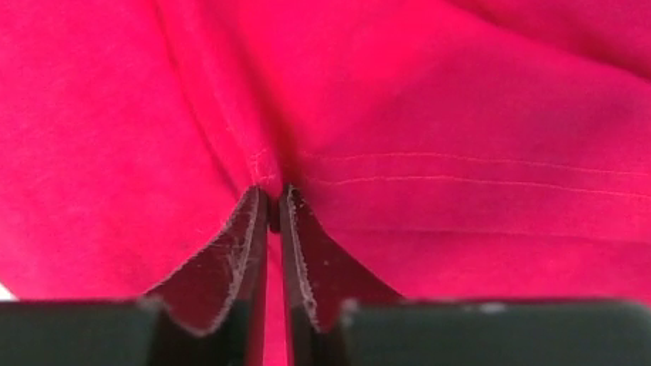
Need to know: does aligning with the crimson cloth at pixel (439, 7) require a leftward move of the jaws? Answer in JSON. Answer: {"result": false}
If the gripper moves 60 millimeters in the direction it points, is it still short of the crimson cloth, or not? Answer in JSON. Answer: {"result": false}
